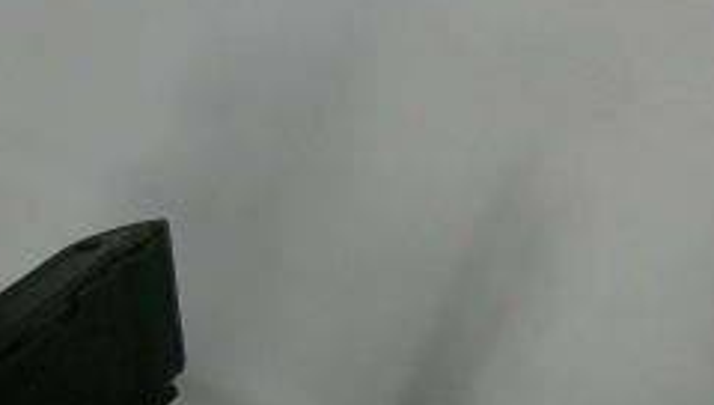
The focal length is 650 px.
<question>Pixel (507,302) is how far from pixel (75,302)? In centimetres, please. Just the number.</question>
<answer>15.5</answer>
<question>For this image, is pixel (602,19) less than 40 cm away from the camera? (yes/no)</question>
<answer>Yes</answer>
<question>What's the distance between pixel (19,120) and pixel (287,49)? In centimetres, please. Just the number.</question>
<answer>9.3</answer>
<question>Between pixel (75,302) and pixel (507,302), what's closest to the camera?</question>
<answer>pixel (75,302)</answer>
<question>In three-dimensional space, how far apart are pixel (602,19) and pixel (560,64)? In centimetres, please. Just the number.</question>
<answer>2.5</answer>
